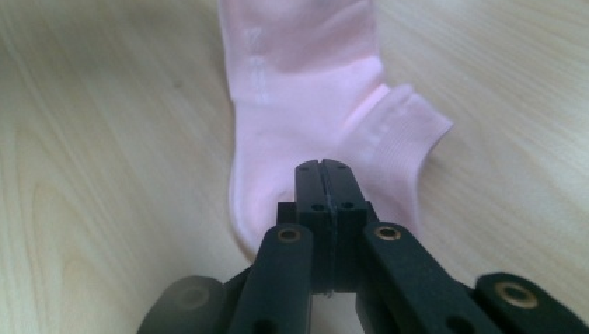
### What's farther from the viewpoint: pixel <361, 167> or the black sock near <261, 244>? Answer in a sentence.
I'd need a view that shows the black sock, and this one doesn't.

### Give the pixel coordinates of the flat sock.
<299, 104>

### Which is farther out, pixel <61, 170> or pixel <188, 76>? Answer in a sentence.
That's pixel <188, 76>.

